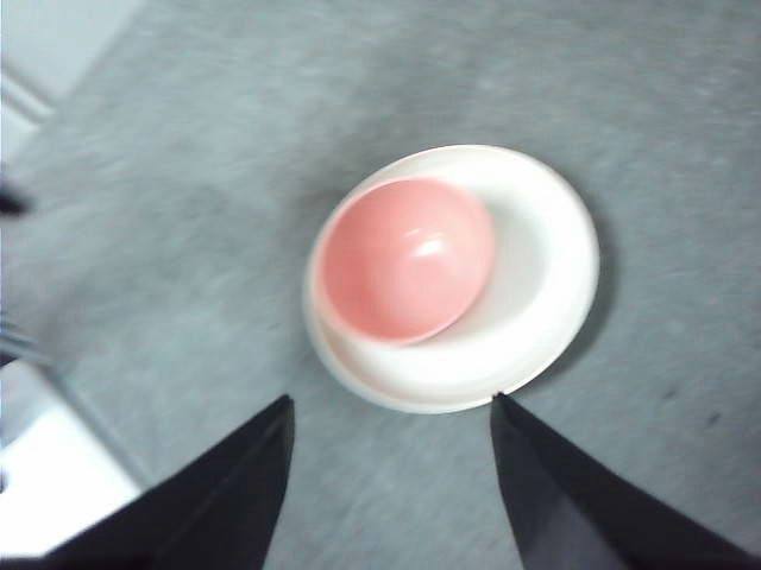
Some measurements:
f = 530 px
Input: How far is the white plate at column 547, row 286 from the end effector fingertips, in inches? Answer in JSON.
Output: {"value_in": 9.8}
